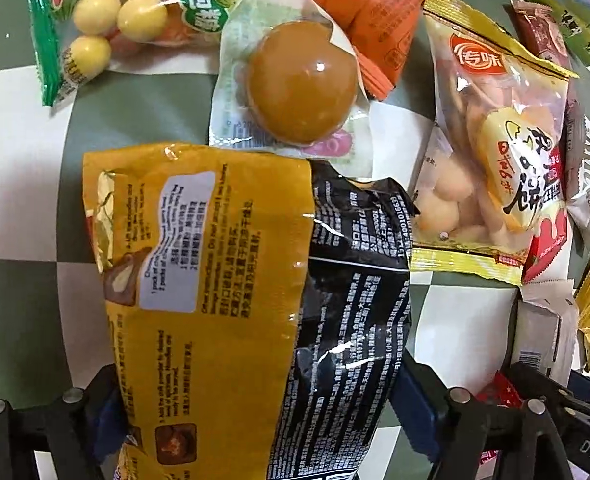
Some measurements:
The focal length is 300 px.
Measure pixel [240, 274] to the yellow-and-black packet at [242, 308], straight line. Report lengths in cm. Return JSON. -> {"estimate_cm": 0.9}
So how far away from us is the yellow-and-black packet at [242, 308] in this picture (cm)? Return JSON. -> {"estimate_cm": 7.3}
If I'm looking through this camera, how far away is pixel [240, 274] (cm)? Return JSON. -> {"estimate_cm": 7.2}
what depth is pixel [273, 443] at
Report lengths in cm. Return JSON. -> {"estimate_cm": 7.7}
Depth estimate for pixel [37, 363], please. Report lengths in cm. Return JSON. -> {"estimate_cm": 11.1}
